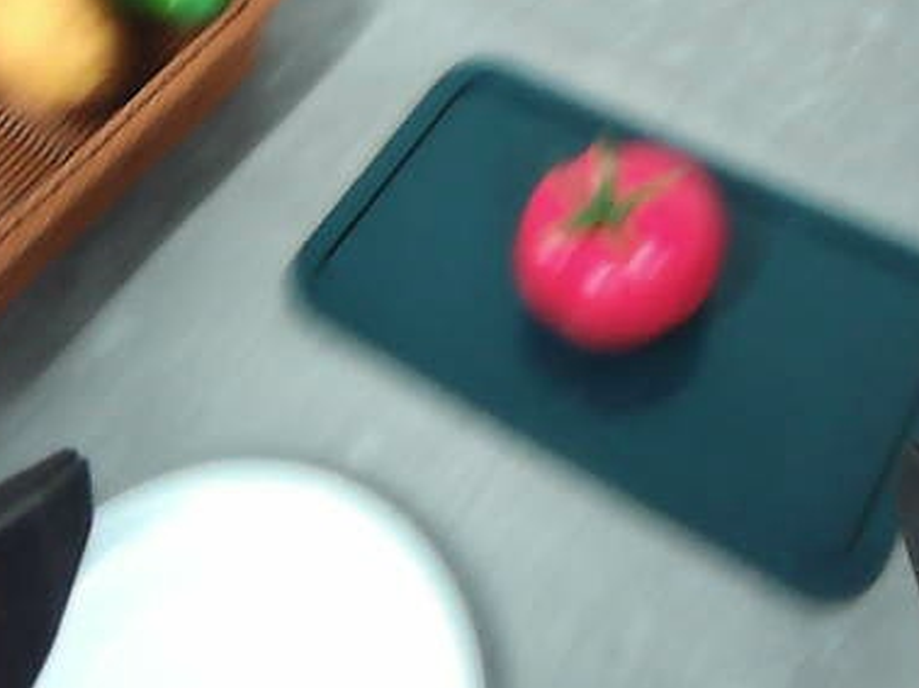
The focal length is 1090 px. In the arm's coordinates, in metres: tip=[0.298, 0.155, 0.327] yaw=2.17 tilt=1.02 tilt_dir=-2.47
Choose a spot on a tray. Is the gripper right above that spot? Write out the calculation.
Tray: at (757, 426)
Spot straight below the gripper: below the picture
Gap right in the picture ≈ 0.074 m
Gap up in the picture ≈ 0.143 m
Picture right, in the arm's axes = (cos(yaw), sin(yaw)) = (cos(2.17), sin(2.17)) = (-0.564, 0.826)
Picture up, in the arm's axes = (-sin(yaw), cos(yaw)) = (-0.826, -0.564)
Move = gap right * picture right + gap up * picture up = 0.074 * (-0.564, 0.826) + 0.143 * (-0.826, -0.564) = (-0.160, -0.020) m
New position = tip + move = (0.298, 0.155) + (-0.160, -0.020) = (0.138, 0.135) m
Distance to move = sqrt((-0.160)^2 + (-0.020)^2) = 0.161 m
Lined up (within 0.02 m)? 0.161 >= 0.02, so no
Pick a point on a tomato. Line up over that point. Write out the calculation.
Tomato: at (623, 232)
Spot straight below the gripper: below the picture
Gap right in the picture ≈ 0.025 m
Gap up in the picture ≈ 0.191 m
Picture right, in the arm's axes = (cos(yaw), sin(yaw)) = (cos(2.17), sin(2.17)) = (-0.564, 0.826)
Picture up, in the arm's axes = (-sin(yaw), cos(yaw)) = (-0.826, -0.564)
Move = gap right * picture right + gap up * picture up = 0.025 * (-0.564, 0.826) + 0.191 * (-0.826, -0.564) = (-0.172, -0.087) m
New position = tip + move = (0.298, 0.155) + (-0.172, -0.087) = (0.126, 0.068) m
Distance to move = sqrt((-0.172)^2 + (-0.087)^2) = 0.193 m
Lined up before moving (within 0.02 m)? 0.193 >= 0.02, so no
